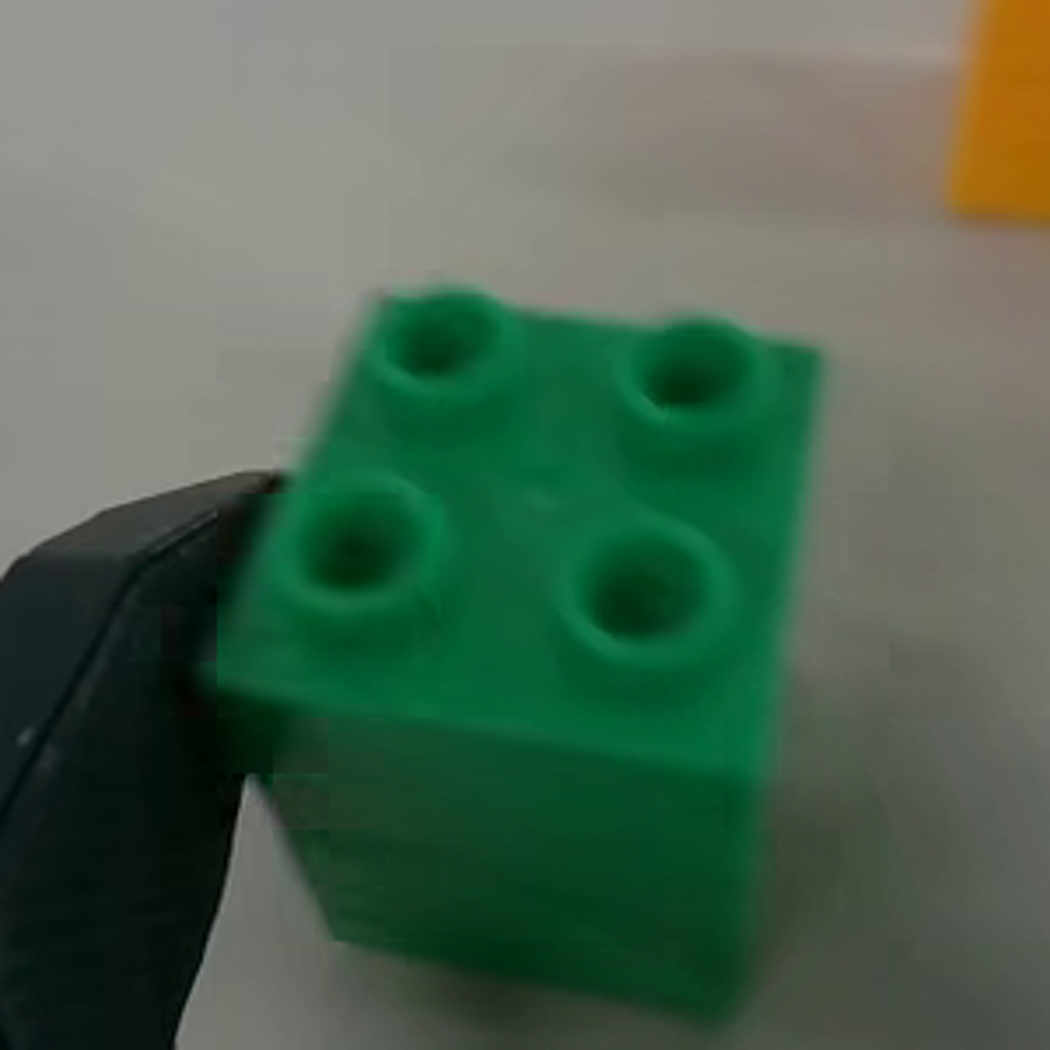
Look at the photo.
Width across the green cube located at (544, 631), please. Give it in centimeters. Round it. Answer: Measured across, the green cube located at (544, 631) comes to 3 cm.
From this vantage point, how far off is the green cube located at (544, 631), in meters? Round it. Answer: The green cube located at (544, 631) has a depth from the camera of 0.08 m.
